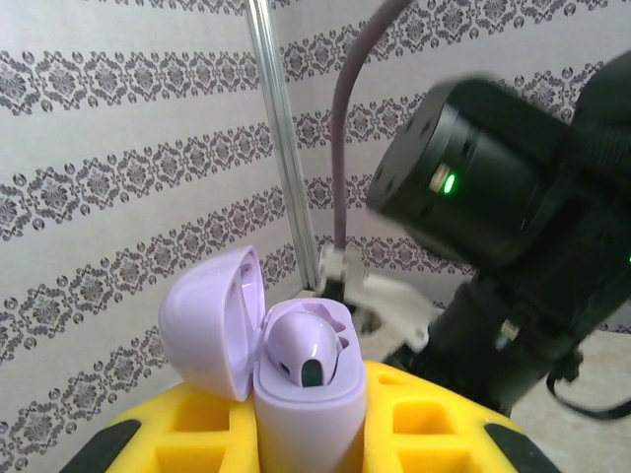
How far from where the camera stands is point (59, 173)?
0.49 metres

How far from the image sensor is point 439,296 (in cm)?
77.0

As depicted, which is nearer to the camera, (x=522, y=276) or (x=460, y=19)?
(x=522, y=276)

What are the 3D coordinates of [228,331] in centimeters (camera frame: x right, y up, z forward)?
(-1.4, -1.6, 6.6)

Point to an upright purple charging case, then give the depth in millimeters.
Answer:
(307, 395), 61 millimeters

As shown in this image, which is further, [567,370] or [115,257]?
[115,257]

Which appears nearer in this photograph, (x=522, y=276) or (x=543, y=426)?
(x=522, y=276)

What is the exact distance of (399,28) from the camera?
0.63 metres

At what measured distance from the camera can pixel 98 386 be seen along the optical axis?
540mm

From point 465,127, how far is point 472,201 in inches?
1.11

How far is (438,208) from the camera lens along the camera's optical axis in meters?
0.15

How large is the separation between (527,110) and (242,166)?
0.65 metres

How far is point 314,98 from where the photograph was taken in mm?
762

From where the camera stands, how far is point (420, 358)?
20.3 centimetres

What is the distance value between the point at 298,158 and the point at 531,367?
2.330 feet

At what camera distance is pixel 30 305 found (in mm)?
471

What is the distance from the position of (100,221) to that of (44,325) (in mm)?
150

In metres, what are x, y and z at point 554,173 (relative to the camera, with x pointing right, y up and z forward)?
(0.097, 0.026, 0.151)
